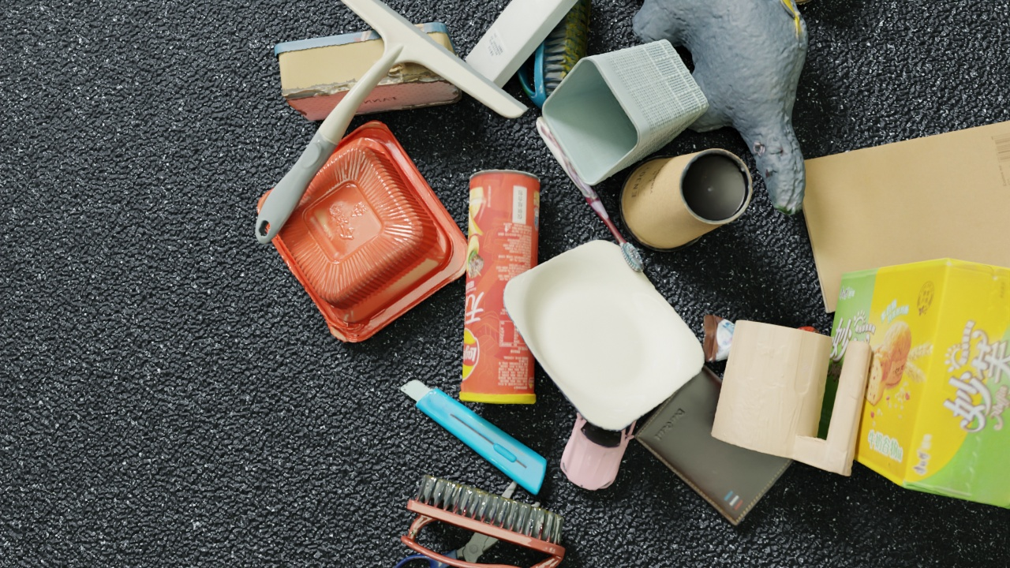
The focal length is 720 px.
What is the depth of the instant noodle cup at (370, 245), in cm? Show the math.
Opposite edges: (343, 139), (442, 287)
Actual size parallel to the image plane ≈ 17.3 cm
Size in pixels = √((442 − 343)² + (287 − 139)²) = 178 px
Depth = focal length × actual size ÷ size in pixels = 720 × 17.3 ÷ 178 = 70.0 cm
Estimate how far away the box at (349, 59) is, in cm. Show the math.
Opposite edges: (280, 74), (451, 50)
Actual size parallel to the image plane ≈ 17.0 cm
Size in pixels = √((451 − 280)² + (74 − 50)²) = 173 px
Depth = focal length × actual size ÷ size in pixels = 720 × 17.0 ÷ 173 = 70.8 cm
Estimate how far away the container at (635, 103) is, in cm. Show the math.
Opposite edges: (559, 143), (684, 63)
Actual size parallel to the image plane ≈ 13.5 cm
Size in pixels = √((684 − 559)² + (143 − 63)²) = 148 px
Depth = focal length × actual size ÷ size in pixels = 720 × 13.5 ÷ 148 = 65.7 cm
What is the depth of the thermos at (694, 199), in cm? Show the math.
Opposite edges: (620, 197), (751, 197)
Actual size parallel to the image plane ≈ 11.7 cm
Size in pixels = 751 − 620 = 131 px
Depth = focal length × actual size ÷ size in pixels = 720 × 11.7 ÷ 131 = 64.3 cm
